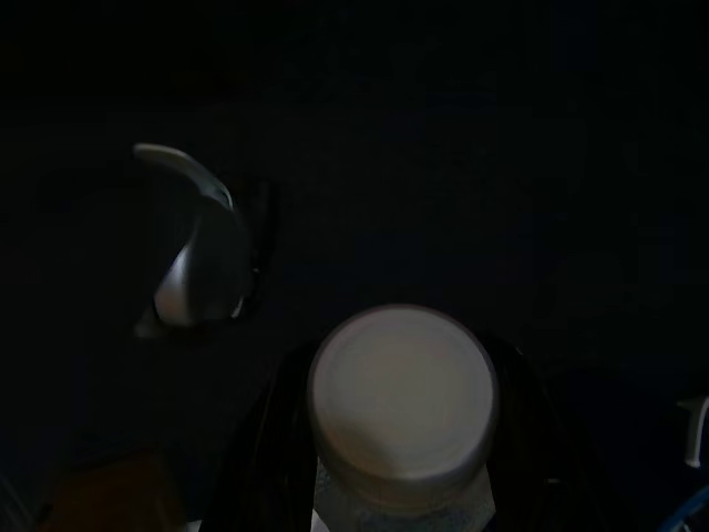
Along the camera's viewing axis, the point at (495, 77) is 60.0 cm out.
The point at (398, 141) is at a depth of 60.1 cm.
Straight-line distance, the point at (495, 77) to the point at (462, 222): 19.8 cm.
